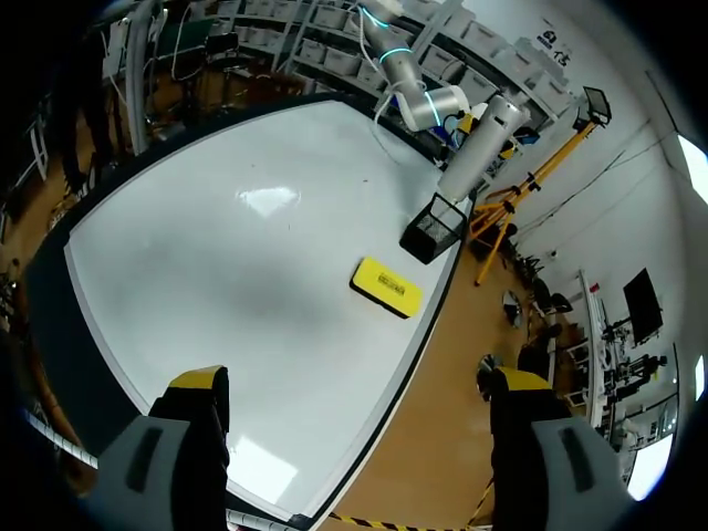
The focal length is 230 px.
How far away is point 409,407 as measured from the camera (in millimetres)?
1065

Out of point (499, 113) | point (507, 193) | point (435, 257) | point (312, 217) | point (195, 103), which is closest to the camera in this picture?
point (499, 113)

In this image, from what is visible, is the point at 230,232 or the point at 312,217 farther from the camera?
the point at 312,217

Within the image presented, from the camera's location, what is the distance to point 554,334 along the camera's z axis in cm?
103.7

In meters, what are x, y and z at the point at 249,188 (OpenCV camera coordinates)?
(-0.190, -0.141, 0.351)

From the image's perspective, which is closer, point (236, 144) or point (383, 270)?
point (383, 270)

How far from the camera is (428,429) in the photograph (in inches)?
40.73

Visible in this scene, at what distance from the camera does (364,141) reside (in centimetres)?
57.1

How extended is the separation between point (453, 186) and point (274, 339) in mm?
325

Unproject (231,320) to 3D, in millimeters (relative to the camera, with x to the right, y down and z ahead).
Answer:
(-158, 61, 252)

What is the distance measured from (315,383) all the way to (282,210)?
26.6 centimetres

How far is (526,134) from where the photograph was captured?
1232 millimetres

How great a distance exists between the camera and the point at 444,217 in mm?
408

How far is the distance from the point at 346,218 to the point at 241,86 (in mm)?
2234

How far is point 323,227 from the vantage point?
375 mm

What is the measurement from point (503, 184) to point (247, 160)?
2.403 meters

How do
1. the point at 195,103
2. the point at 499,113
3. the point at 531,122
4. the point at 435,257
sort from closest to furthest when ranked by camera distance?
the point at 499,113
the point at 435,257
the point at 195,103
the point at 531,122

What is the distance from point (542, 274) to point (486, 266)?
1509 millimetres

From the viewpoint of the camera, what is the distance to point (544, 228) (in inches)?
79.10

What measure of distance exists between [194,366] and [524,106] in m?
2.095

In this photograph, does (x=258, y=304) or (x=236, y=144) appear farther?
(x=236, y=144)

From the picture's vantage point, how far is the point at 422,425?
1.035 m

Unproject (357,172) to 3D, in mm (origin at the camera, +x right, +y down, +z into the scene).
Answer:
(-5, -220, 486)
